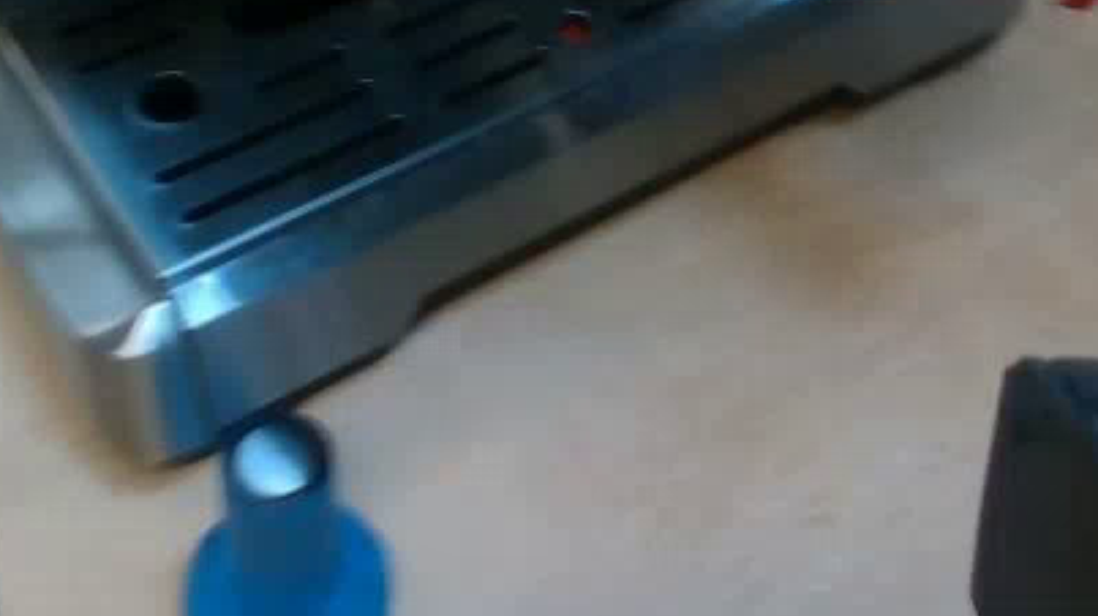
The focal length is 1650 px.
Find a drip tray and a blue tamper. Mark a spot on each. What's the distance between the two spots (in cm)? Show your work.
Drip tray: pixel (336, 118), depth ~ 44.4 cm
Blue tamper: pixel (287, 581), depth ~ 37.6 cm
Offset across the image ~ 10.6 cm
Depth offset = 44.4 - 37.6 = 6.8 cm
Distance = sqrt(offset across the image**2 + depth offset**2) = sqrt(10.6**2 + 6.8**2) = 12.6 cm
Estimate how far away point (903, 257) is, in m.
0.491
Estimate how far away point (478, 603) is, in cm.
41.1
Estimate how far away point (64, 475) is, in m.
0.432
